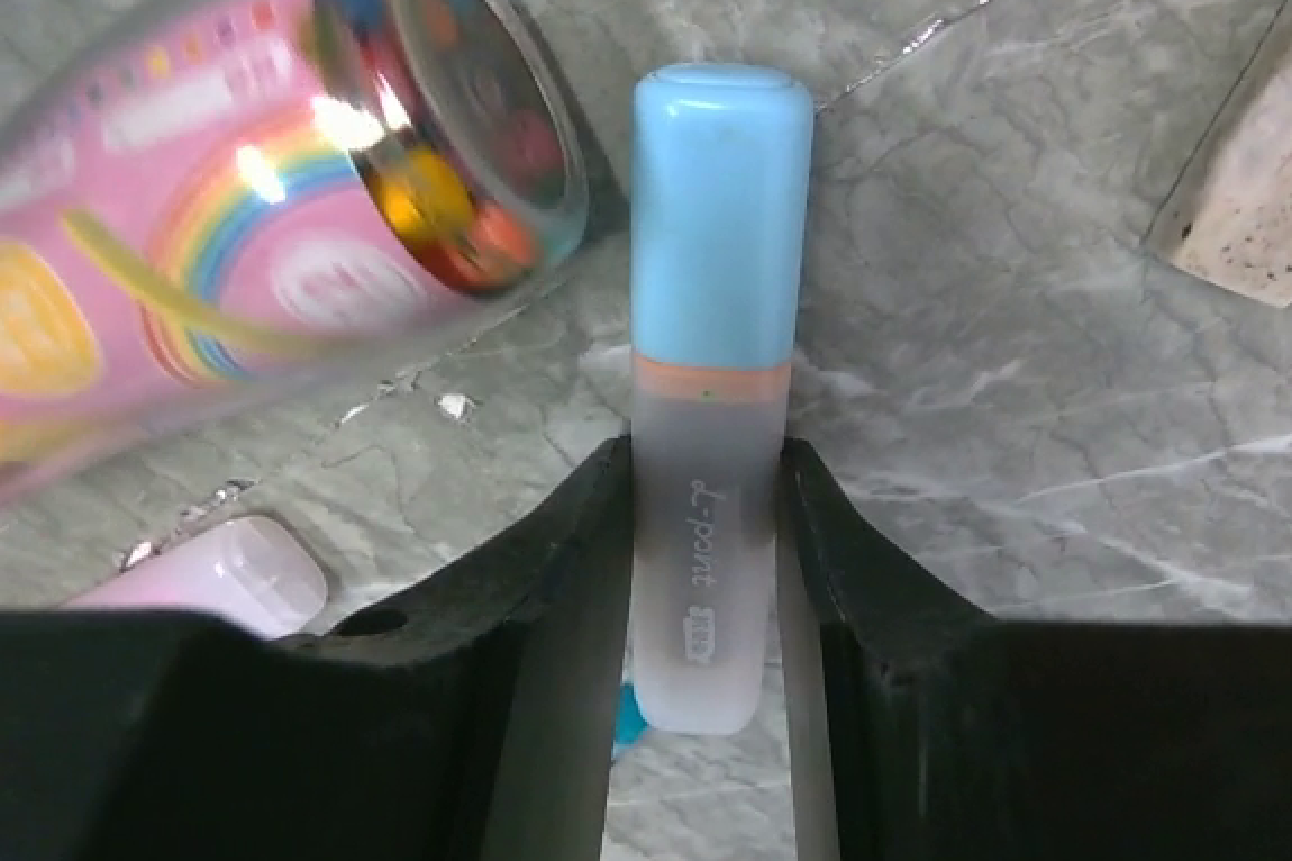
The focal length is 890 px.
**Question:** Not the length, the width: how wide is the blue pen located at (722, 129), in m? No need to be exact. Return JSON.
**Answer:** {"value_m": 0.02}

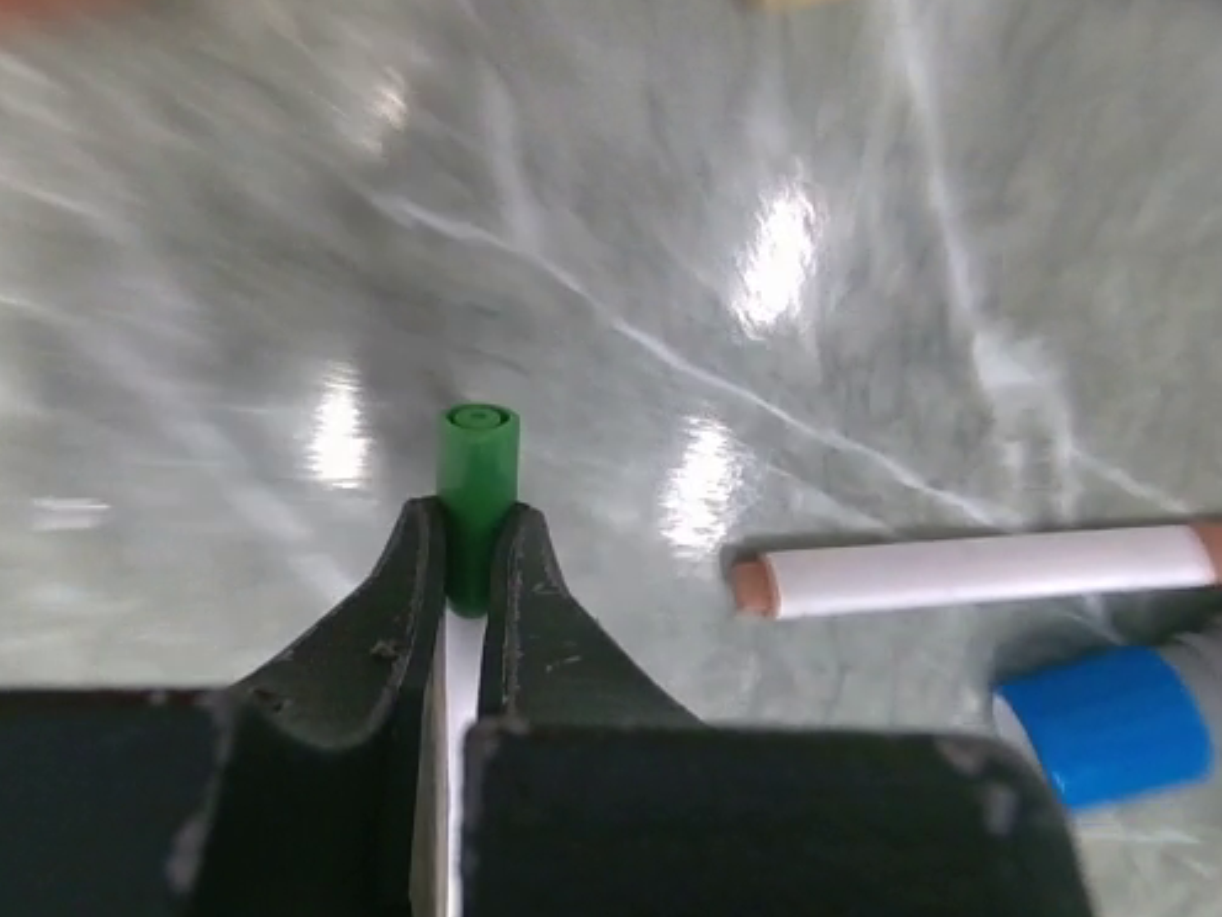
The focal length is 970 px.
**Question:** Not the length, the width: how wide is the blue cap, in m? No need to be exact. Return JSON.
**Answer:** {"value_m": 0.03}

